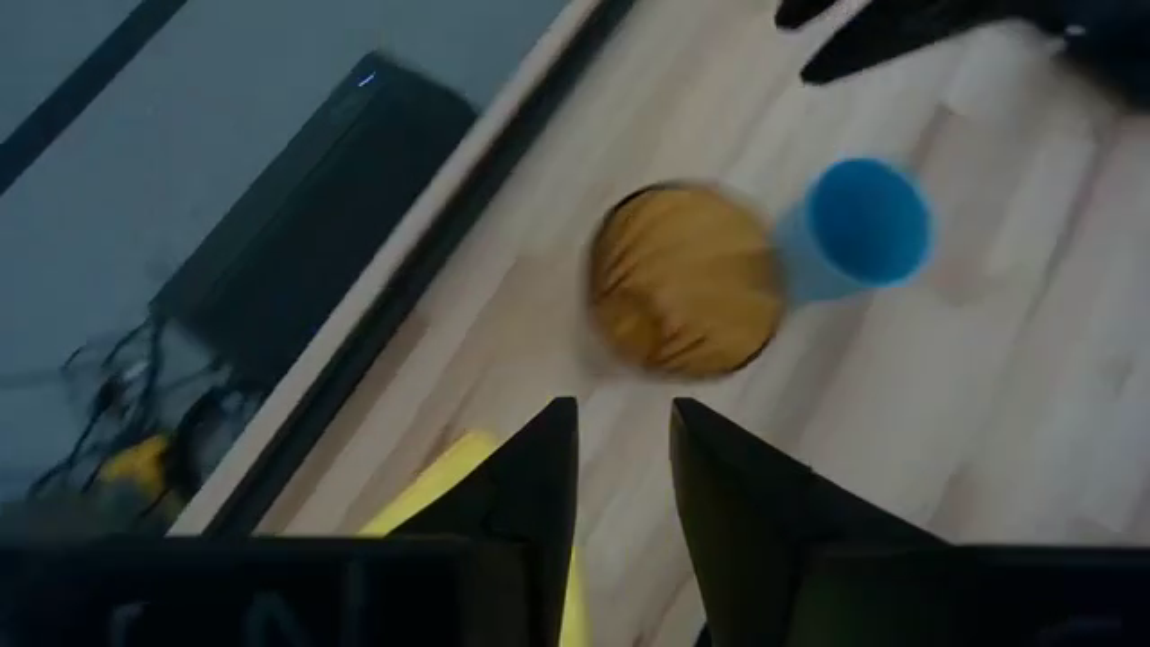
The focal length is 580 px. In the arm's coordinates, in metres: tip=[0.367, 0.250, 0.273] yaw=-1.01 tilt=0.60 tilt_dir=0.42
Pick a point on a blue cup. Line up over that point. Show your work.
Blue cup: at (852, 236)
Spot straight below the gripper: (556, 462)
Offset right in the image ≈ 0.197 m
Offset up in the image ≈ 0.148 m
Image right, in the arm's axes = (cos(yaw), sin(yaw)) = (cos(-1.01), sin(-1.01)) = (0.532, -0.847)
Image up, in the arm's axes = (-sin(yaw), cos(yaw)) = (0.847, 0.532)
Move = offset right × image right + offset up × image up = 0.197 × (0.532, -0.847) + 0.148 × (0.847, 0.532) = (0.230, -0.088) m
Goal = tip + move = (0.367, 0.250) + (0.230, -0.088) = (0.597, 0.162) m
Length of the move = √(0.230² + (-0.088)²) = 0.246 m
Lined up before moving (within 0.02 m)? 0.246 ≥ 0.02, so no
